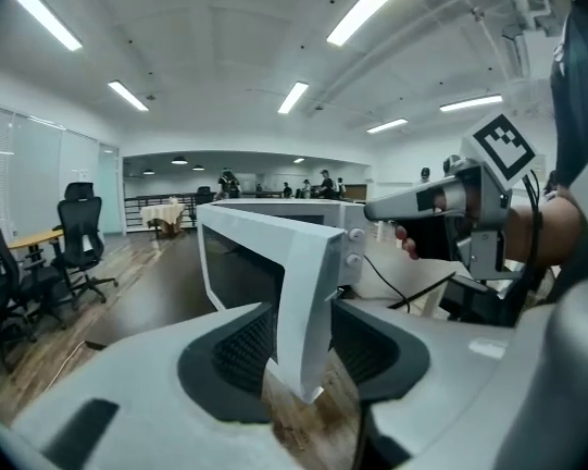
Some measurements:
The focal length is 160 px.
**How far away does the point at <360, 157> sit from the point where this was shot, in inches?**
The camera is 209.8 in from the point at <360, 157>.

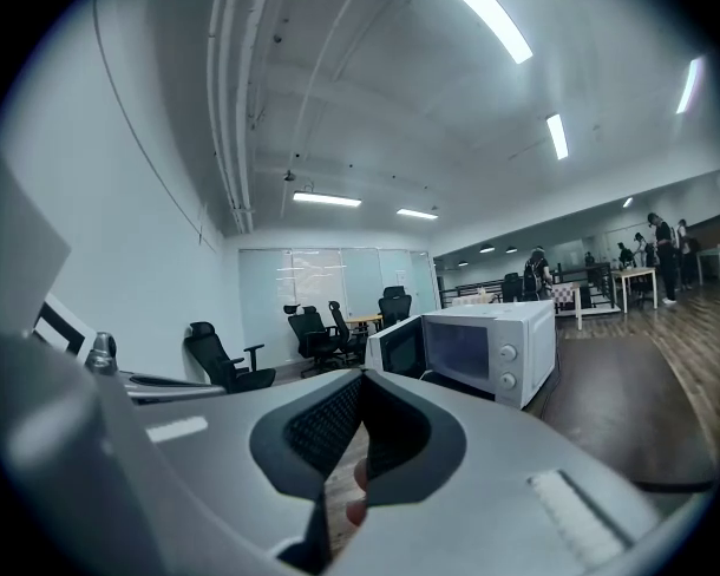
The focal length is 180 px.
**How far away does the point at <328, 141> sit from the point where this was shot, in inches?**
The camera is 95.8 in from the point at <328, 141>.

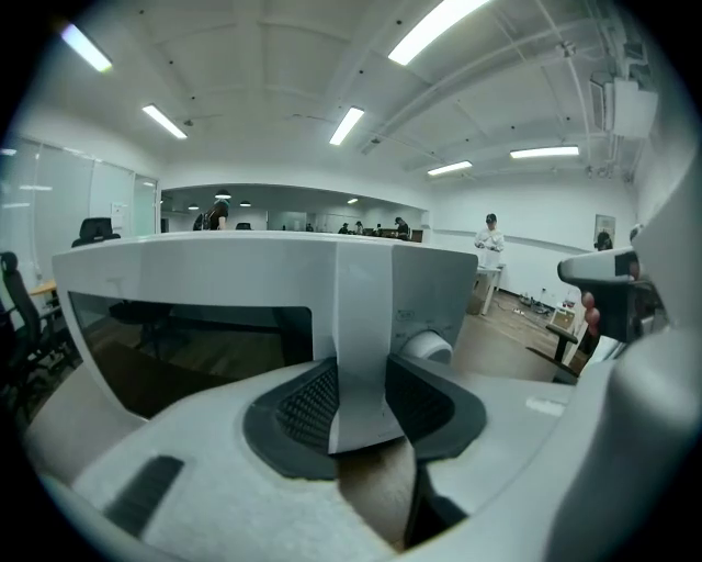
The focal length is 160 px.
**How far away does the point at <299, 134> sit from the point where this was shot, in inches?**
The camera is 124.7 in from the point at <299, 134>.

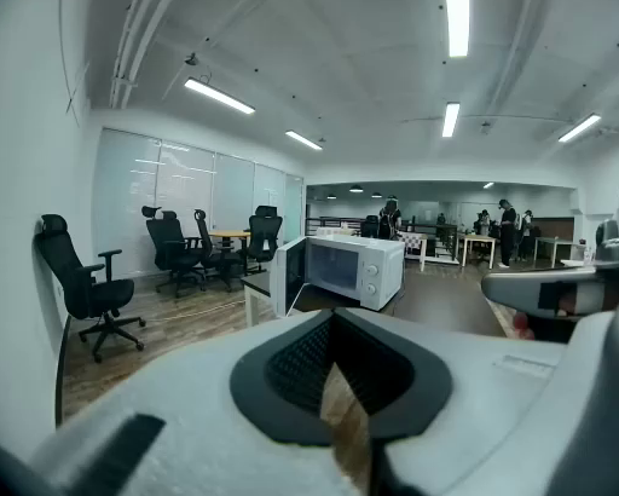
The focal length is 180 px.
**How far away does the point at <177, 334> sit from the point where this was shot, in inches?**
The camera is 59.1 in from the point at <177, 334>.

